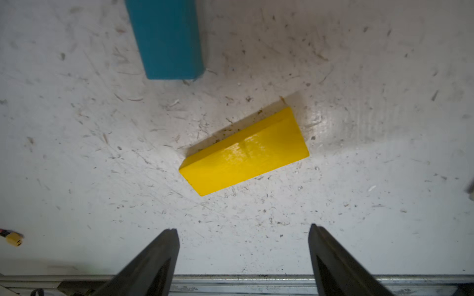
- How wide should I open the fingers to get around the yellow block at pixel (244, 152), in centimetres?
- 3.2 centimetres
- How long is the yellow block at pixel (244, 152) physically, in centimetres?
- 8.7 centimetres
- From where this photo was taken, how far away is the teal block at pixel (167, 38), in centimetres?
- 8.3 centimetres
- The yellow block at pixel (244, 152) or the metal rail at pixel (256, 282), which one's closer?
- the yellow block
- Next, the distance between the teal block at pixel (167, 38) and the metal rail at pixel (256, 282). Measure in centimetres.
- 26.4 centimetres
